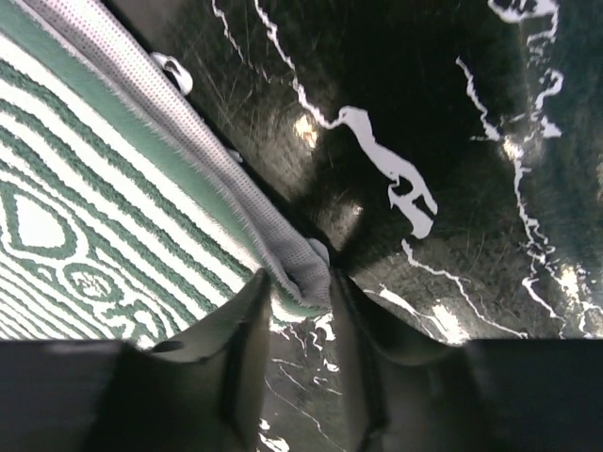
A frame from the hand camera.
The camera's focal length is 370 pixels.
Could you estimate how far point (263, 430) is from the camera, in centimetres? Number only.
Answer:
26.7
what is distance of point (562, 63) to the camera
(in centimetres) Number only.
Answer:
8.8
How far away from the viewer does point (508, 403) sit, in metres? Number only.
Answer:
0.031
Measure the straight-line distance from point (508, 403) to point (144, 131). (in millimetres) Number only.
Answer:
129
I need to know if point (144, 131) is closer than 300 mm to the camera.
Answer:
Yes.
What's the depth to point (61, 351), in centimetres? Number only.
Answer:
3.4
